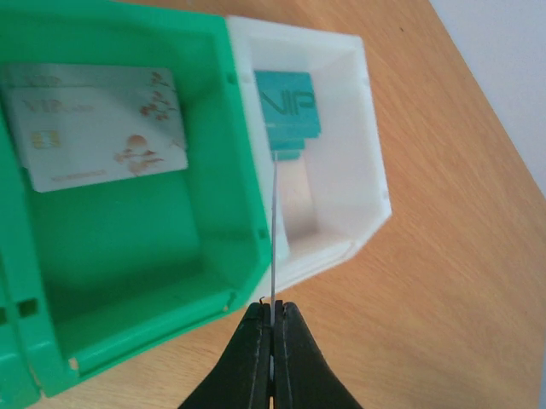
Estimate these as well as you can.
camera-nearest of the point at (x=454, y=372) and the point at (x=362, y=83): the point at (x=362, y=83)
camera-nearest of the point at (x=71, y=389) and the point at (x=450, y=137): the point at (x=71, y=389)
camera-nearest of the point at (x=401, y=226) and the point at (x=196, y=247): the point at (x=196, y=247)
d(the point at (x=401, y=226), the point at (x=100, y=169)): 342 millimeters
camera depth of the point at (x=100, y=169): 189 millimeters
